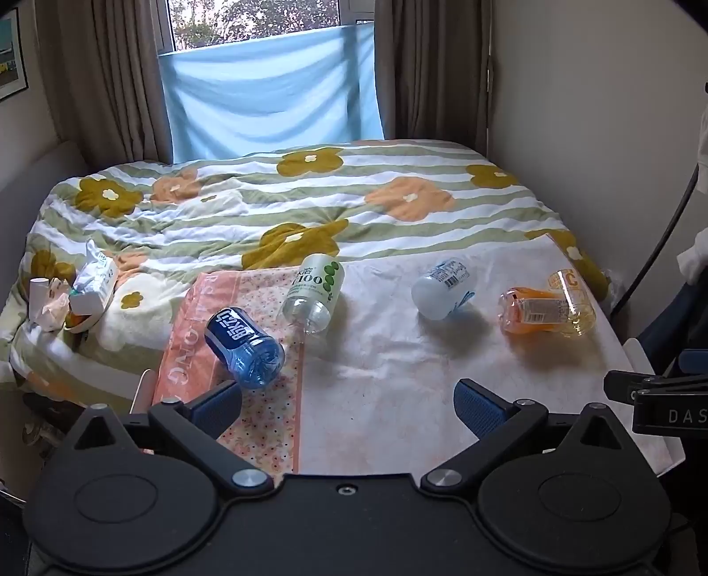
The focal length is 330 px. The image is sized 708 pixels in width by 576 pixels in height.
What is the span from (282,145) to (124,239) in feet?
3.13

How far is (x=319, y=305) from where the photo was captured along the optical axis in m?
0.37

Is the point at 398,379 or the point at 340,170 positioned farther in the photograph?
the point at 340,170

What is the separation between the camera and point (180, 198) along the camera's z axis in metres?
1.13

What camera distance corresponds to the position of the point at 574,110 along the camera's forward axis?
0.73m

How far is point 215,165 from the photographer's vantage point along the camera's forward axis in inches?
47.88

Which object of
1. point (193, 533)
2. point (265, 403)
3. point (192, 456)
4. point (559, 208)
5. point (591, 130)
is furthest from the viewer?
point (559, 208)

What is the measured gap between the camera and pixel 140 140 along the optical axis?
51.21 inches

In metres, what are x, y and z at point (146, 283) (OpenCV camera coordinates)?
(-0.544, -0.068, 0.775)

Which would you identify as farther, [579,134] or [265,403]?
[579,134]

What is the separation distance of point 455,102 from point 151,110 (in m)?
1.50

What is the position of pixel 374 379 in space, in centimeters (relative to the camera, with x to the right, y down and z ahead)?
(3.0, 7.8, 35.6)

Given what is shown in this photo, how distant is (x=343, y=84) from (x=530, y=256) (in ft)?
4.50

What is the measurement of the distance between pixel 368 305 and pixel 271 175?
92.7 cm

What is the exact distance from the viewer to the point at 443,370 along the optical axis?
358 millimetres

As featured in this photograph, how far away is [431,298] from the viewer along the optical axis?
15.16 inches

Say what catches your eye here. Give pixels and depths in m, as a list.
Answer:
- flowered quilt [310,204]: 0.982 m
- barcode [453,280]: 0.376 m

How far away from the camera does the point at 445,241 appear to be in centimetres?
76.1
